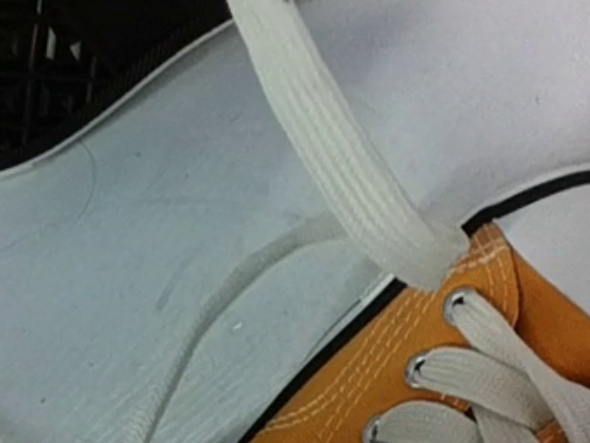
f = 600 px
So how far away from us is the spot at x=576, y=428 in this picture? Measure in centimetres.

10.8cm

What distance separates the spot at x=113, y=259 from the spot at x=134, y=202? Measure in centimetres.

2.3cm

Say whether the spot at x=134, y=202 sits closer to the lens than the spot at x=370, y=337 does. (Y/N)

N

Please identify which of the spot at x=342, y=46 and the spot at x=472, y=165 is nearest the camera.

the spot at x=472, y=165

What distance separates the spot at x=472, y=165 from the spot at x=576, y=428? Measure in centimetres.

9.7cm

